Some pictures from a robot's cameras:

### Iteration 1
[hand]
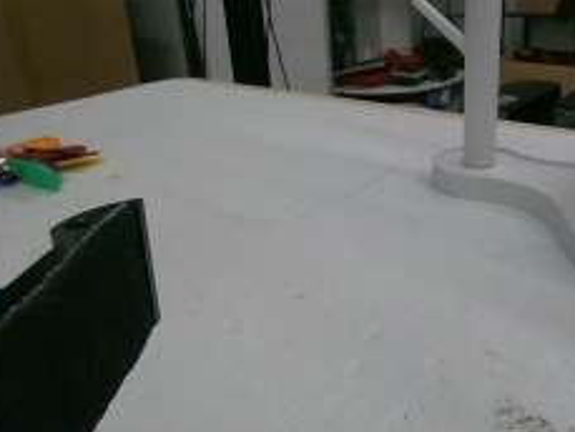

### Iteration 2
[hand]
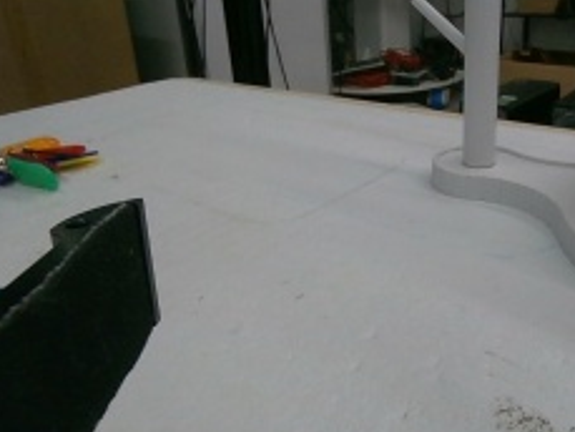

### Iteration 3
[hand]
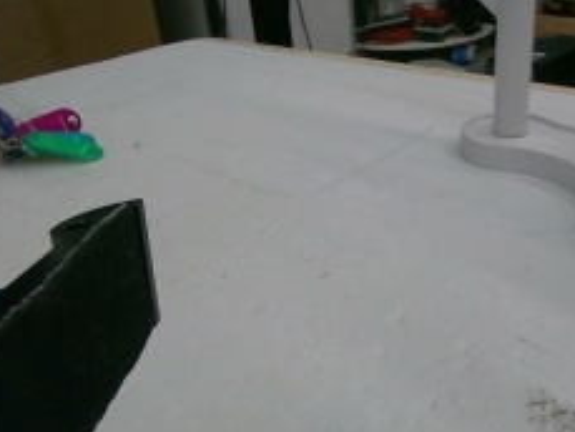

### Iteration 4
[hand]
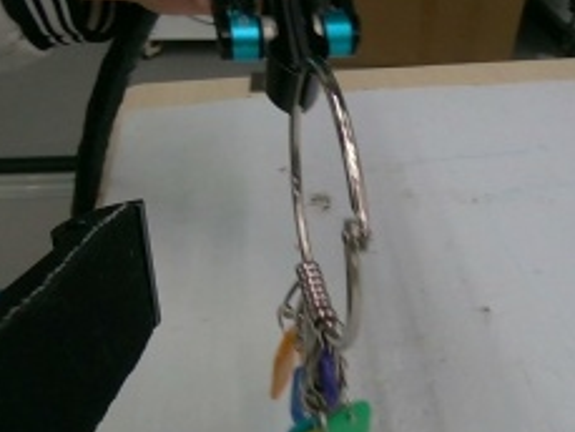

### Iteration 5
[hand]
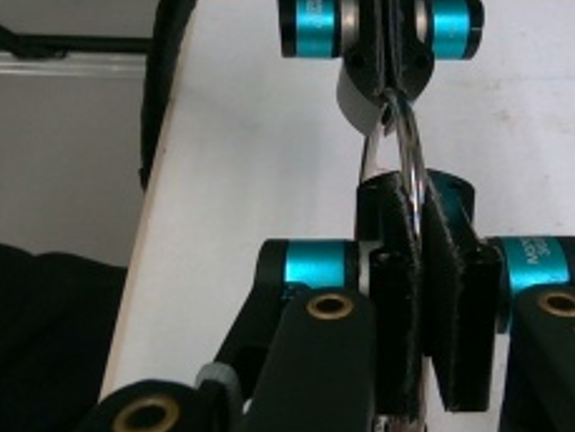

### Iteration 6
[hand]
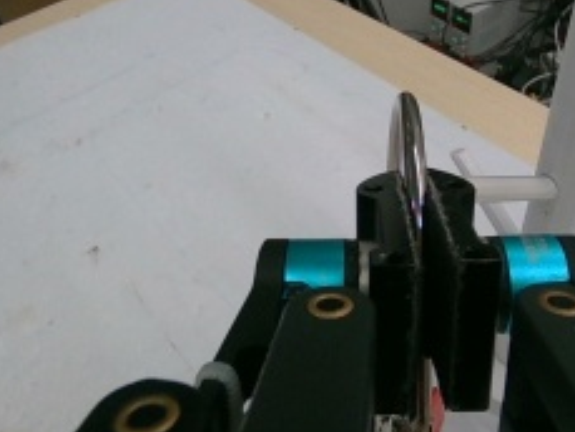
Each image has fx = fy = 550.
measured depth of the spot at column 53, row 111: 47.0 cm
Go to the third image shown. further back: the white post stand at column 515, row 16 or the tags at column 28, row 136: The tags
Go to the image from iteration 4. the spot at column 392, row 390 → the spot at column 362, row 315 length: 5.6 cm
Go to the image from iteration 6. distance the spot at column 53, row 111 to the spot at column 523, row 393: 47.0 cm
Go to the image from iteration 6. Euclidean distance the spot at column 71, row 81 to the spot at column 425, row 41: 132.7 cm
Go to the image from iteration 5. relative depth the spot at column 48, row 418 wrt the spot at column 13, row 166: -95.3 cm
